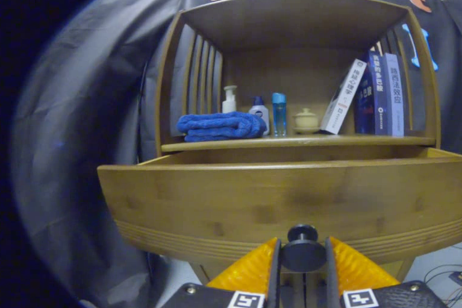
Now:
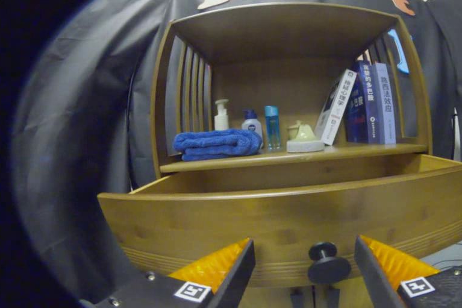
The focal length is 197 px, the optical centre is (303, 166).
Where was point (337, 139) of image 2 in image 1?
[344, 129]
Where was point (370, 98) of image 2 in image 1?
[379, 89]
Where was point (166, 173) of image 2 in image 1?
[167, 152]
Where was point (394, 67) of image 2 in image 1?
[405, 59]
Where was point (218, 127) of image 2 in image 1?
[224, 112]
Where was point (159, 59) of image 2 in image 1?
[167, 45]
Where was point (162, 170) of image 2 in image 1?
[163, 149]
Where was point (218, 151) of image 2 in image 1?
[219, 133]
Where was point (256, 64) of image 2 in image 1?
[268, 53]
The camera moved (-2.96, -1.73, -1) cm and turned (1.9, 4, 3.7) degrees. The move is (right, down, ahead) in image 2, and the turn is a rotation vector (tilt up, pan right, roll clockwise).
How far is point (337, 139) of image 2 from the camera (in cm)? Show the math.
Same point in image 1: (344, 129)
Lens distortion: too large to triangulate
Depth by eye ≈ 68.4 cm
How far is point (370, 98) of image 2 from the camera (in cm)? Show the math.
Same point in image 1: (379, 89)
Lens distortion: too large to triangulate
Depth by eye ≈ 48.1 cm
